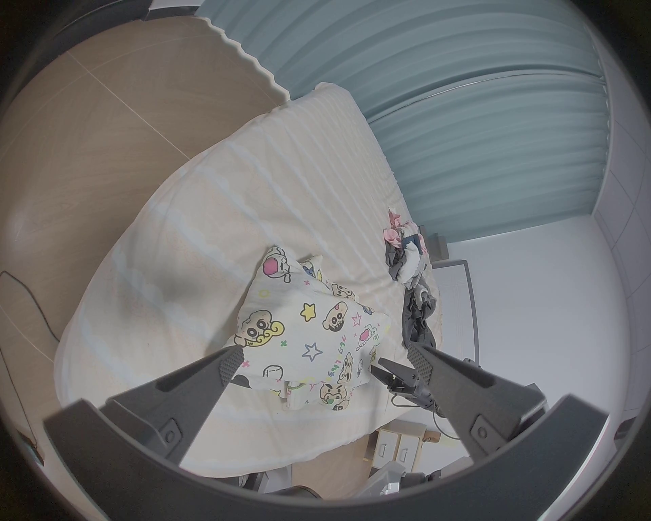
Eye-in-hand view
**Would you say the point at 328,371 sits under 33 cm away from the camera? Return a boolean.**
True

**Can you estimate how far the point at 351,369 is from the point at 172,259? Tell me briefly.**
Just about 28.7 cm.

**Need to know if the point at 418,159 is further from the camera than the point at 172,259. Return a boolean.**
True

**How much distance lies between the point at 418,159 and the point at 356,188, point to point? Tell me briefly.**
They're about 112.7 cm apart.

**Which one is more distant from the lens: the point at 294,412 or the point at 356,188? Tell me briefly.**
That's the point at 356,188.

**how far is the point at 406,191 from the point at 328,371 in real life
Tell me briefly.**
That's roughly 173.2 cm.

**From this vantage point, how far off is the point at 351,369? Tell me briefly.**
About 25.4 cm from the camera.

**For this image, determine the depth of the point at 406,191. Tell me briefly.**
I'd estimate 153.0 cm.

